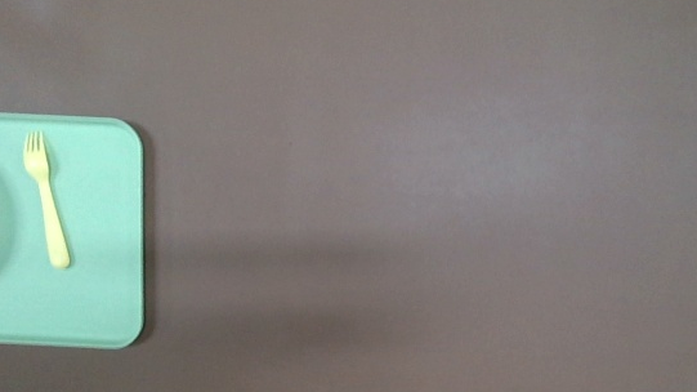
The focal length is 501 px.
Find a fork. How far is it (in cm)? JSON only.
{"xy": [48, 197], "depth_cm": 57.2}
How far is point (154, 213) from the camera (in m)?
0.575
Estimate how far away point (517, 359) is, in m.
0.586
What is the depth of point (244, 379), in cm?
59.5
